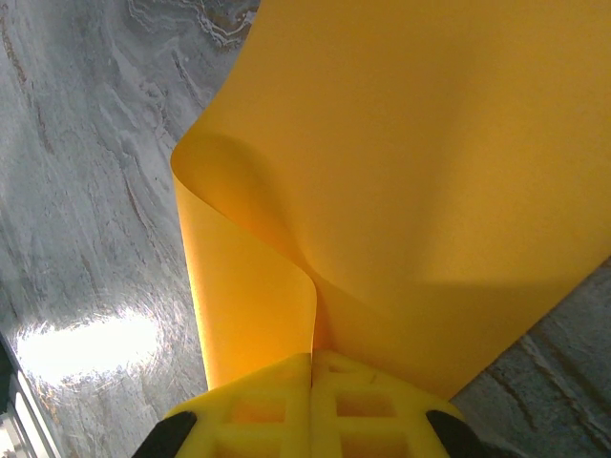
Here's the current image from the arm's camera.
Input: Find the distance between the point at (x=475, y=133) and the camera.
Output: around 7.1 cm
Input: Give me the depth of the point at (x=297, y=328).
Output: around 10.0 cm
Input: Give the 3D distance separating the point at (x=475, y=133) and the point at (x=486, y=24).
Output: around 2.0 cm
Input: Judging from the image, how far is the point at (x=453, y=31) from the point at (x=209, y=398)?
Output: around 8.4 cm
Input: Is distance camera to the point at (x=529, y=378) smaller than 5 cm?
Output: nope
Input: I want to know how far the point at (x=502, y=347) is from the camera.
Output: around 7.1 cm
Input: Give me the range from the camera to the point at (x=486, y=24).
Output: around 6.8 cm
